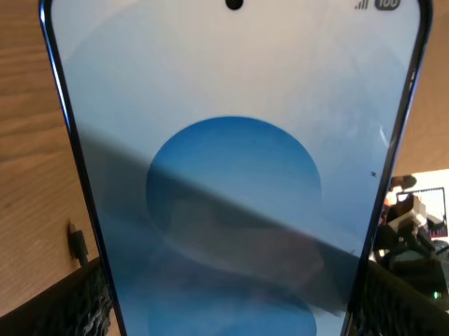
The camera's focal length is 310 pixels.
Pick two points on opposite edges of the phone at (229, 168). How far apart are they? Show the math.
Actual span ≈ 8.4 cm
Edges: (78, 168), (392, 168)
Span in the image = 392 - 78 = 314 px
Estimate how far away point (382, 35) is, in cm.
6.8
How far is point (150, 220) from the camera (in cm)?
8.6
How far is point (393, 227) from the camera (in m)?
0.383
